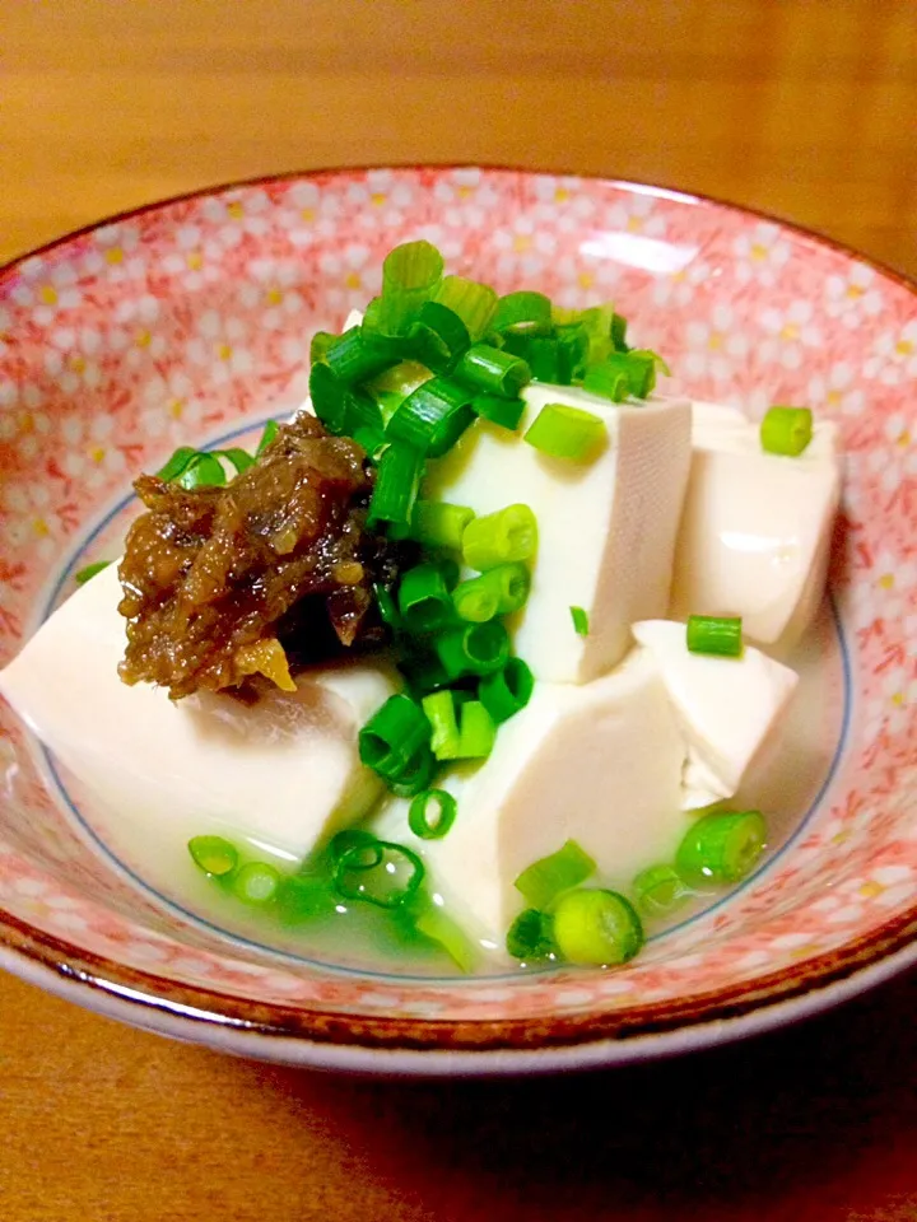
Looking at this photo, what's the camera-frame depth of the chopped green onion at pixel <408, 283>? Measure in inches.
7.5 inches
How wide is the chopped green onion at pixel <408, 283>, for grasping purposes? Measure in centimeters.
0.7 centimeters
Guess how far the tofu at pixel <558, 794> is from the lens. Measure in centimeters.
17.8 centimeters
